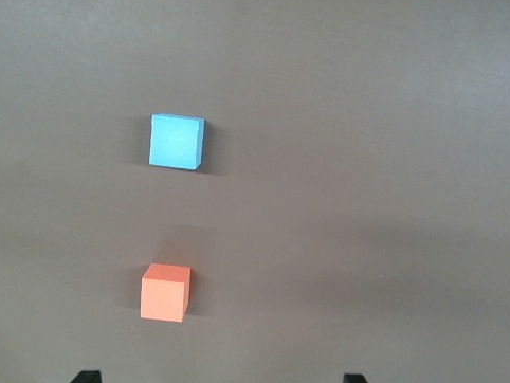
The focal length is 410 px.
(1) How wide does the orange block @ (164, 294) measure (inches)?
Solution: 2.7 in
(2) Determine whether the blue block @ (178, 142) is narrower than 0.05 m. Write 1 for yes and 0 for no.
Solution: 0
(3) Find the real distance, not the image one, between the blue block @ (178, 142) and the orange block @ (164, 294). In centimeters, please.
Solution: 21.3 cm
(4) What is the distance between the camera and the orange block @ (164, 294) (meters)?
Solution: 0.577 m
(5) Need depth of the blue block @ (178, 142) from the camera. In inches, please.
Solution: 20.3 in
